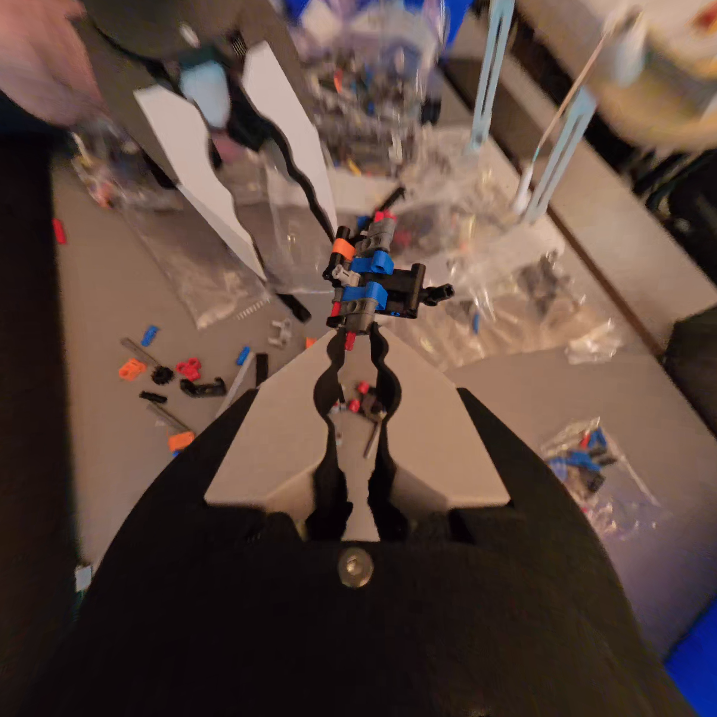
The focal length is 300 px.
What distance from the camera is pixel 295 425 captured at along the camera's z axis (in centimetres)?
8.1

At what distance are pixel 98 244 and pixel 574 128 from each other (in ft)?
1.28

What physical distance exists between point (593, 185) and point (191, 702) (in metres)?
0.60

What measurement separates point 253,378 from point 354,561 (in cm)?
19.5

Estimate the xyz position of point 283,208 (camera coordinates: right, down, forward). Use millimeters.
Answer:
(-65, -130, 261)

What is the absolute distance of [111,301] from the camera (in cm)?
23.0

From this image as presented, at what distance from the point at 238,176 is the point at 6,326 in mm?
216

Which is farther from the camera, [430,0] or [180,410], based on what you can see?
[430,0]

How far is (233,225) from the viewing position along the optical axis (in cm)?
17.6

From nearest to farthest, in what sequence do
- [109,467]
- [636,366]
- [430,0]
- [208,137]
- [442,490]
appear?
[442,490]
[208,137]
[109,467]
[636,366]
[430,0]

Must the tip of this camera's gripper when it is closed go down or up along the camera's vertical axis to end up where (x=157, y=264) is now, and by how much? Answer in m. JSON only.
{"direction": "up", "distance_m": 0.063}

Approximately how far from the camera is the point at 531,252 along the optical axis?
30.1 centimetres

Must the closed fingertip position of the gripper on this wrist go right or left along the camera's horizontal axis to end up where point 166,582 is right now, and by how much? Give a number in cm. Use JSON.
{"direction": "left", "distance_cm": 3.3}

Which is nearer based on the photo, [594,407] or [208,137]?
[208,137]

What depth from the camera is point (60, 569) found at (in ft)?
0.51

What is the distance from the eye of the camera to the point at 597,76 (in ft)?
0.59

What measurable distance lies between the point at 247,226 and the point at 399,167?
0.17 metres

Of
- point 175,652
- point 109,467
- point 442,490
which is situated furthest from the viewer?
point 109,467

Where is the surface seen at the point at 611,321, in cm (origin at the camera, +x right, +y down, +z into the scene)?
(27.4, -4.0, 32.6)

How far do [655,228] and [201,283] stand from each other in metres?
0.57

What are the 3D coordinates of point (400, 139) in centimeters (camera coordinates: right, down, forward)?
(4.2, -22.1, 30.4)

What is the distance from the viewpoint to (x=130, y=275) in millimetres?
240

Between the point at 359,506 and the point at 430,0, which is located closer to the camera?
the point at 359,506

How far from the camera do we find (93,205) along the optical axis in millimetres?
259

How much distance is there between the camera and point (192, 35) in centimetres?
14.7

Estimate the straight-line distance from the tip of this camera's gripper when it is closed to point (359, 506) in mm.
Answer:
129

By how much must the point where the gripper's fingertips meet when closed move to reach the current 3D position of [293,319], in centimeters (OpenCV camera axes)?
(-5.5, -1.8, 10.1)
